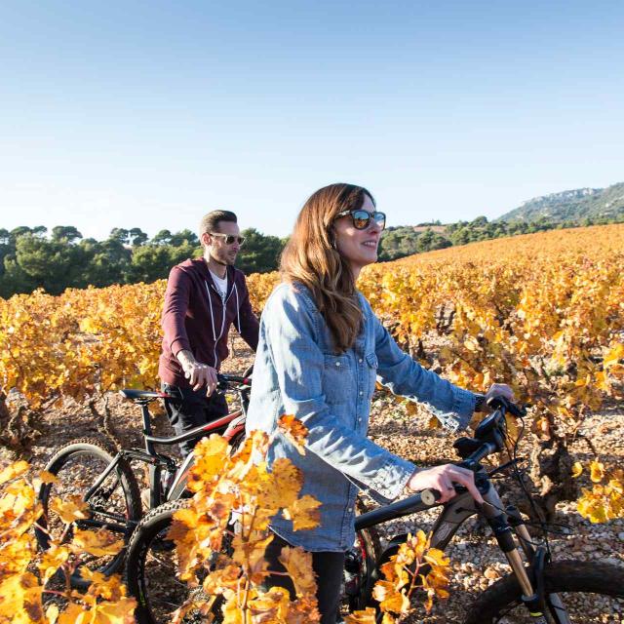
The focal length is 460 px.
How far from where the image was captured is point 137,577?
85.1 inches

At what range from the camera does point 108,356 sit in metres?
5.07

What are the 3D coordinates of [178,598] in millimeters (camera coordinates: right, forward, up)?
(-744, 2574, -1599)

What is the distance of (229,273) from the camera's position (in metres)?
3.05

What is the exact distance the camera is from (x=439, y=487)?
1244 millimetres

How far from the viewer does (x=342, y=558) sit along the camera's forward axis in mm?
1655

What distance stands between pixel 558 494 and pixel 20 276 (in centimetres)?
4143

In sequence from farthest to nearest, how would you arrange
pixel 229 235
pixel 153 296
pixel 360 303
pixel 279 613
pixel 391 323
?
pixel 153 296, pixel 391 323, pixel 229 235, pixel 360 303, pixel 279 613

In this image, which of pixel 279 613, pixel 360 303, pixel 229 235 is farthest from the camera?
pixel 229 235

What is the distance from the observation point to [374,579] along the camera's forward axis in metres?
2.07

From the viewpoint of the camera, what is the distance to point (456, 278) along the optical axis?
11.1 metres

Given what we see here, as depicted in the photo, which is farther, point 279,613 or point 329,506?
point 329,506

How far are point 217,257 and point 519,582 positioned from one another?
7.29 ft

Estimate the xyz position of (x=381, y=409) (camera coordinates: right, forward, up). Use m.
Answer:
(0.84, 5.56, -1.17)

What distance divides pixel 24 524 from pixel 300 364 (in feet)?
2.50

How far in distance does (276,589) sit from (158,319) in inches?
253

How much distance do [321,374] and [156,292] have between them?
12482 millimetres

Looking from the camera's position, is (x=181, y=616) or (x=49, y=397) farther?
(x=49, y=397)

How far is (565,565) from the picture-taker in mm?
1456

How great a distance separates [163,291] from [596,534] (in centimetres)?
1201

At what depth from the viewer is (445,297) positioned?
8.25 metres

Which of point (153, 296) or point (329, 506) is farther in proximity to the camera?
point (153, 296)

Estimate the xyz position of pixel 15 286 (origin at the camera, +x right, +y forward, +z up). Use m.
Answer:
(-22.94, 35.59, 2.00)
